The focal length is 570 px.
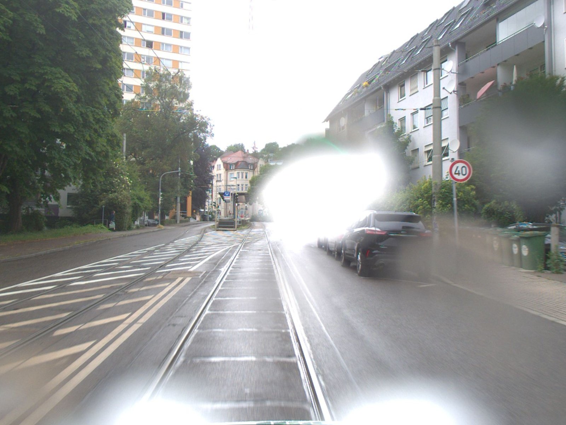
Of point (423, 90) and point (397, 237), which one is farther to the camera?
point (423, 90)

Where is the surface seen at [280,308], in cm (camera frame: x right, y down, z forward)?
(-4, 153, 955)

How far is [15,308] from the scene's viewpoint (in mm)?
9506

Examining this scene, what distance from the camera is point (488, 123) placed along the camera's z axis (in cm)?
2458

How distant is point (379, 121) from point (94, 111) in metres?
27.8

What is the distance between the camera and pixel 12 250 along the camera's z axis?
77.4ft

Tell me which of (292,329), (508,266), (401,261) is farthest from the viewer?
(508,266)

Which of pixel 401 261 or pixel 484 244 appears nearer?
pixel 401 261

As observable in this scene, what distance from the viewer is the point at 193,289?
470 inches

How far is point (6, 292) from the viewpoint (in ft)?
37.8

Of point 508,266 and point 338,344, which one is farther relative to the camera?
point 508,266

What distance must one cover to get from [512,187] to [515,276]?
9039mm

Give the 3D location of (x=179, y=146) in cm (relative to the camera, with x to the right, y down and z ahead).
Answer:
(-1410, -861, 7734)

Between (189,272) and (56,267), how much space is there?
4.55 metres

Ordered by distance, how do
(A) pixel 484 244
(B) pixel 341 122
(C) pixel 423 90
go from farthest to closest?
(B) pixel 341 122 → (C) pixel 423 90 → (A) pixel 484 244

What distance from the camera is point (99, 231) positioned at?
42560 mm

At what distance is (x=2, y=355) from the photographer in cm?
641

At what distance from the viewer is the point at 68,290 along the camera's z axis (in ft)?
38.8

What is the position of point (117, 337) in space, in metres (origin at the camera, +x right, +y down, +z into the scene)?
(-2.13, 1.53, 7.29)

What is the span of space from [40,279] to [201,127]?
60.8 metres

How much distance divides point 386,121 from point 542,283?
35405 mm

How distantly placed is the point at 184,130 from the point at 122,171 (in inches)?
808

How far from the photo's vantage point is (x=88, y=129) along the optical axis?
2919 centimetres
